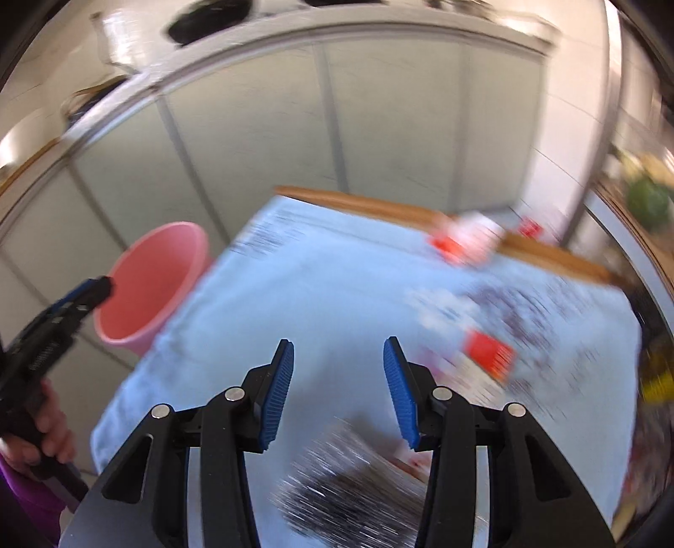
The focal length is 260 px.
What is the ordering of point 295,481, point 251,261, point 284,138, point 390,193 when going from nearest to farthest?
point 295,481, point 251,261, point 284,138, point 390,193

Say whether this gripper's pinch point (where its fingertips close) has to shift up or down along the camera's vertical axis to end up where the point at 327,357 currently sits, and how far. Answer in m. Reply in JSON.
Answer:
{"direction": "down", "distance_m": 0.029}

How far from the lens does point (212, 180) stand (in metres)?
0.62

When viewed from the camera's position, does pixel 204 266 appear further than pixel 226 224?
No

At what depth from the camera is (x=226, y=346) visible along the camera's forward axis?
0.23 meters

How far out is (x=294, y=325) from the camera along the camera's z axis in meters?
0.23

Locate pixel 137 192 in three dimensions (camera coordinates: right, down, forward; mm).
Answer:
(-592, -253, 565)

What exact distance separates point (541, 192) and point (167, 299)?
1.26 metres

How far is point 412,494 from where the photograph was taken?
11.5 cm

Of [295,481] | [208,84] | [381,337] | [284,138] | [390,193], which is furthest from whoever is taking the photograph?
[390,193]

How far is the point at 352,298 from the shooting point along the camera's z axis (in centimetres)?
24.1

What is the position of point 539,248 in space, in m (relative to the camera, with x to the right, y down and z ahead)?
(0.233, -0.034, 0.231)

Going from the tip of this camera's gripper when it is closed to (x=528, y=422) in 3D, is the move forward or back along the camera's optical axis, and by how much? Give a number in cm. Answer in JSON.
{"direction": "back", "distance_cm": 7.4}

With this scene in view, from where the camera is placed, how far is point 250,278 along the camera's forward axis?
10.81 inches

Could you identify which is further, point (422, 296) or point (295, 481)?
point (422, 296)

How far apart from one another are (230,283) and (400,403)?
240 mm

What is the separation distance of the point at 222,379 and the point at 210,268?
152 mm

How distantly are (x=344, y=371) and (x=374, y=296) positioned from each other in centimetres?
7.5

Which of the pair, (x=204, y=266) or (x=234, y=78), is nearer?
(x=204, y=266)

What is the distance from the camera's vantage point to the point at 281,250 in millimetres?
293

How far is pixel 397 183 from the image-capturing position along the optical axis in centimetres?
75.6

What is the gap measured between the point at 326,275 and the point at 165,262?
0.34 meters

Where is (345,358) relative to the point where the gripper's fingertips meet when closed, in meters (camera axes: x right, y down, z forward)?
(0.005, 0.029, 0.077)

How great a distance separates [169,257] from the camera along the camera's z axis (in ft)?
1.32

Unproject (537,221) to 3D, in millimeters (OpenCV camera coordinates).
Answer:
(675, -193, 667)

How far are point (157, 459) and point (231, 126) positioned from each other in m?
0.68

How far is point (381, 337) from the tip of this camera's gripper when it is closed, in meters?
0.09
